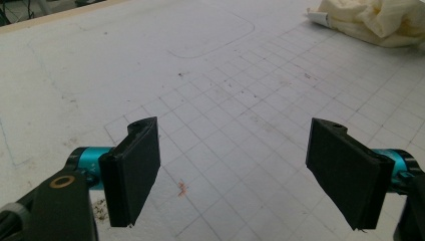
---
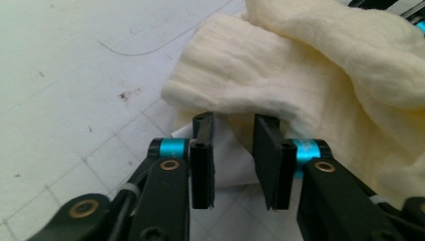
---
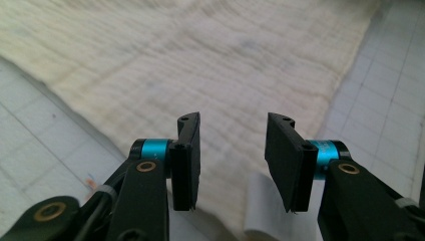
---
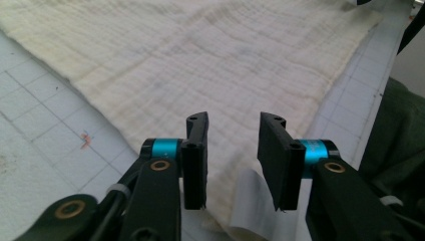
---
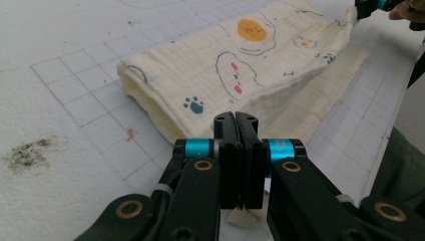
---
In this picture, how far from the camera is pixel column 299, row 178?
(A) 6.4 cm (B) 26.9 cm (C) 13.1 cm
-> (A)
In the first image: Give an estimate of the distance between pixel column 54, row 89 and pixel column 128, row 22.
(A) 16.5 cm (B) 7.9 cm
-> (A)
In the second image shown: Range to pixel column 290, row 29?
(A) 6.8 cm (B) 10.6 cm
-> (B)
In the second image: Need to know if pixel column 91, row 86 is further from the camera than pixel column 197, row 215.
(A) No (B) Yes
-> (B)
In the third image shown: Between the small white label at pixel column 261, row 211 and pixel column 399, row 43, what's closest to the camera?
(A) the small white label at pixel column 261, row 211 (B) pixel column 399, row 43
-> (A)
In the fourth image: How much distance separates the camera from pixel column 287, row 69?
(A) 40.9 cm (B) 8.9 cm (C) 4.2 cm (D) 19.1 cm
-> (D)
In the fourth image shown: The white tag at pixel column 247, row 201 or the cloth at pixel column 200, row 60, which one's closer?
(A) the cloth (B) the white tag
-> (B)
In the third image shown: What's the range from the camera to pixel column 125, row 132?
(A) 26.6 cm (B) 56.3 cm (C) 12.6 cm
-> (C)
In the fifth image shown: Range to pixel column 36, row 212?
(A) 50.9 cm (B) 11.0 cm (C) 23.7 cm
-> (B)
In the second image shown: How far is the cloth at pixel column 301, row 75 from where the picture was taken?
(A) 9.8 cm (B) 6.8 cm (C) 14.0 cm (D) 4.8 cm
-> (A)
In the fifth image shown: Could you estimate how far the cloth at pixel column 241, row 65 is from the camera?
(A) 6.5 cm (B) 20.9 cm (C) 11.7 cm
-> (B)
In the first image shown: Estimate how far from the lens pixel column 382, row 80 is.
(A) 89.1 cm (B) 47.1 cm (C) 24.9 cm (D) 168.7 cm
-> (C)
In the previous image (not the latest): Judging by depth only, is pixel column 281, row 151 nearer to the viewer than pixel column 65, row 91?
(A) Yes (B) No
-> (A)
